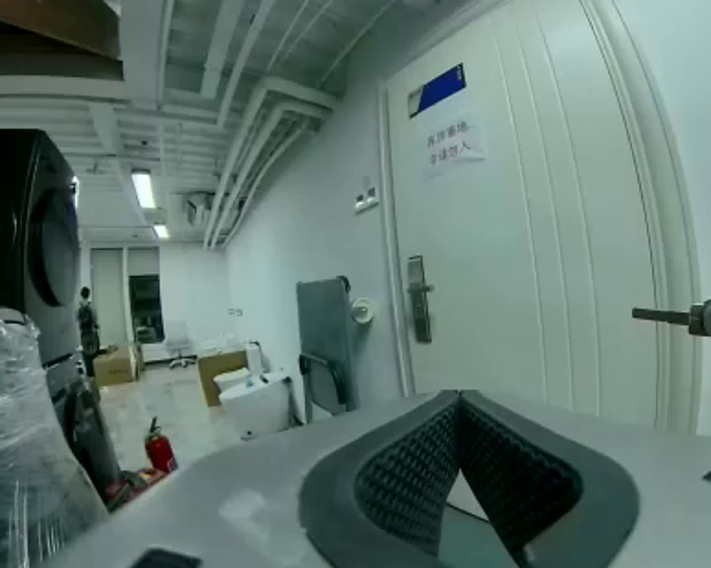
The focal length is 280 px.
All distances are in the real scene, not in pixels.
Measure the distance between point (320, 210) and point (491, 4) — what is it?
4.921ft

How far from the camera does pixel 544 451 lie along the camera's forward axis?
0.06m

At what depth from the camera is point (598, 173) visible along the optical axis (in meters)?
0.47

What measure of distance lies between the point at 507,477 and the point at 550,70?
0.94 m

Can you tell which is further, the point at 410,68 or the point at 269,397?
the point at 269,397

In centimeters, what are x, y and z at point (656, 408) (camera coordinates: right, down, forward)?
(68.4, 34.3, 38.6)

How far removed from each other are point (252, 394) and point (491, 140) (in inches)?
109.11

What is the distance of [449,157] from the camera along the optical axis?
877 millimetres

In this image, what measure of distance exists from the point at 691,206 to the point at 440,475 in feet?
2.32

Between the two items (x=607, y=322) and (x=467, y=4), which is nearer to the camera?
(x=607, y=322)

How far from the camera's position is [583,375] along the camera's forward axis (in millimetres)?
553

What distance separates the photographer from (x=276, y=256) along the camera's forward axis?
9.062 ft

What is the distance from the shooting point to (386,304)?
1.31m

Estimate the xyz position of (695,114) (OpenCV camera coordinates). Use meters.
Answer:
(0.679, -0.359, 0.224)

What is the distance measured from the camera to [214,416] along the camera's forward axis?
318.4 cm

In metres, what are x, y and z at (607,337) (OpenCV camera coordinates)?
(0.599, 0.153, 0.493)

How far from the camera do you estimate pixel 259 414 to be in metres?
2.65

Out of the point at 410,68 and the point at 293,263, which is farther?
the point at 293,263

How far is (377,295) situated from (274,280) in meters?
1.73

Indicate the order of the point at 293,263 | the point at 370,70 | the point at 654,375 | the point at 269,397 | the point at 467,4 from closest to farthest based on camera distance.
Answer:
the point at 654,375, the point at 467,4, the point at 370,70, the point at 293,263, the point at 269,397

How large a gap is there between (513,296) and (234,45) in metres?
1.87

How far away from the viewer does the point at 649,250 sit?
38.6 centimetres

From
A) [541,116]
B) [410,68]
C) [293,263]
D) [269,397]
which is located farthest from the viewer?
[269,397]
